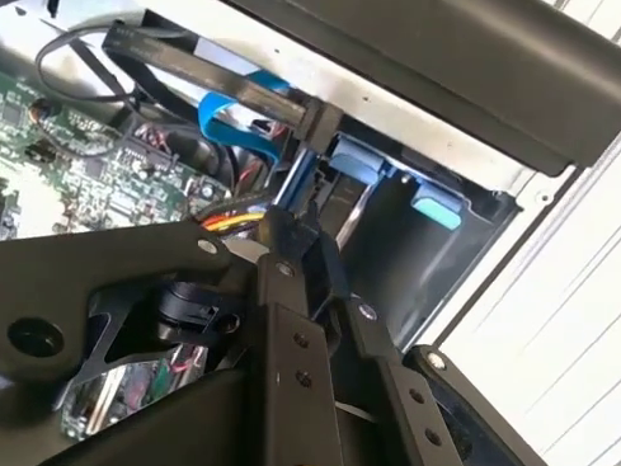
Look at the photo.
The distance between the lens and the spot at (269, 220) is 14.9 cm.
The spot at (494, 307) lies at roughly 37.1 cm from the camera.
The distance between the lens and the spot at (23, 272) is 7.6 cm.
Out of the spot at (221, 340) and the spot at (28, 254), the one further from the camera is the spot at (221, 340).
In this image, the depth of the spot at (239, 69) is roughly 15.7 cm.
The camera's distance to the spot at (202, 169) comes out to 31.9 cm.
